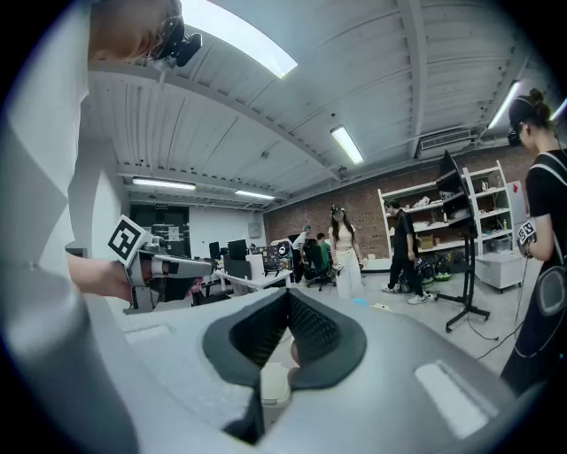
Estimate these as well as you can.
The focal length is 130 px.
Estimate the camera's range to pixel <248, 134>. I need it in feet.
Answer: 6.1 ft, roughly.
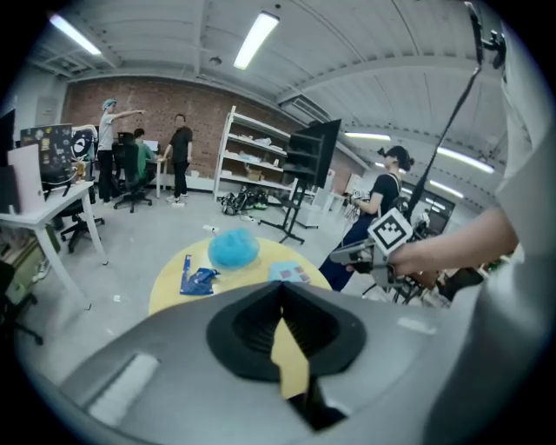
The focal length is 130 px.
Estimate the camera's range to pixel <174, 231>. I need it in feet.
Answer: 4.7 ft, roughly.
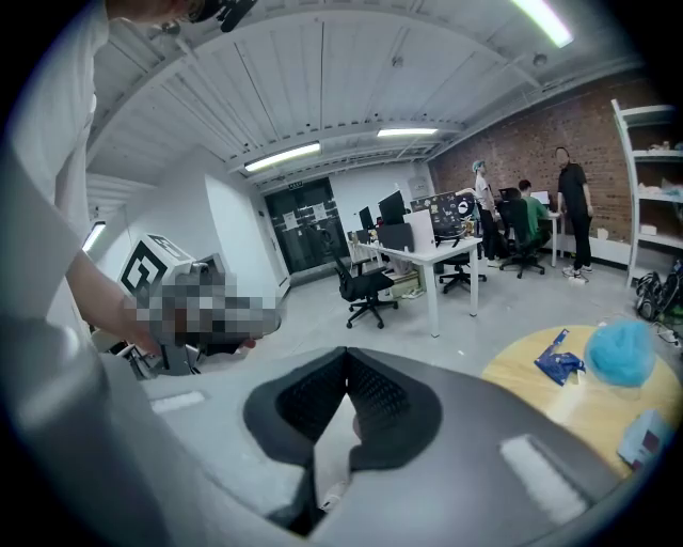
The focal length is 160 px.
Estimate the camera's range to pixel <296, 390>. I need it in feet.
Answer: 0.2 ft, roughly.
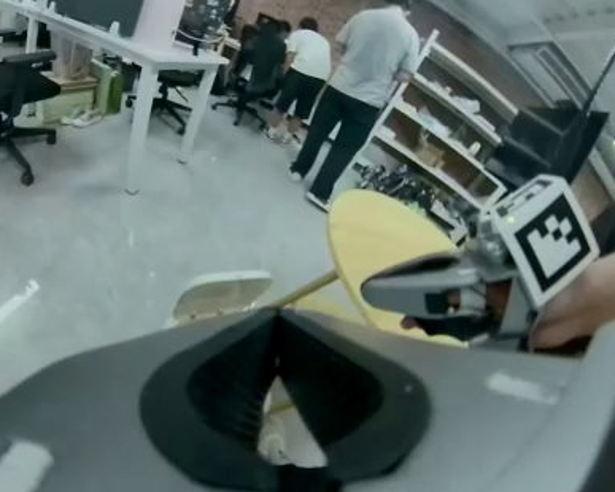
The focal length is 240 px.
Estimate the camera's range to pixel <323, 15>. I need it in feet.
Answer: 7.7 ft, roughly.
